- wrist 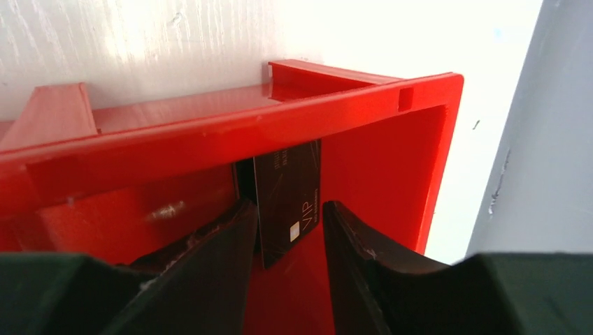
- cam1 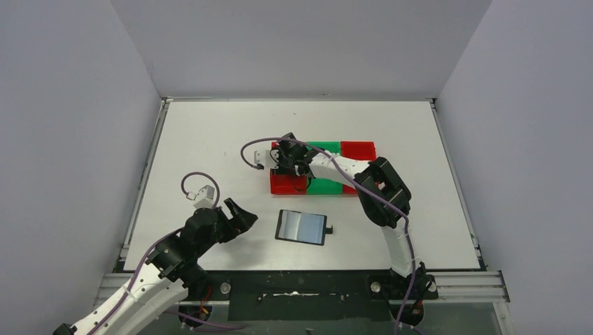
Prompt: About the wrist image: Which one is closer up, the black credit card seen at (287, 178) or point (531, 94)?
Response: From the camera's viewpoint, the closer of the black credit card seen at (287, 178) and point (531, 94) is the black credit card seen at (287, 178).

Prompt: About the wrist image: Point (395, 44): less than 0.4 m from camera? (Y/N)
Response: Y

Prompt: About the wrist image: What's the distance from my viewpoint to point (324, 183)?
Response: The distance between the lens and point (324, 183) is 0.177 m.

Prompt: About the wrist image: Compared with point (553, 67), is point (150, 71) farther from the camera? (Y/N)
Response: N

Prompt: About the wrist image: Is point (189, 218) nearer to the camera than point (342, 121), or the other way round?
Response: For point (342, 121) versus point (189, 218), closer to the camera is point (342, 121).

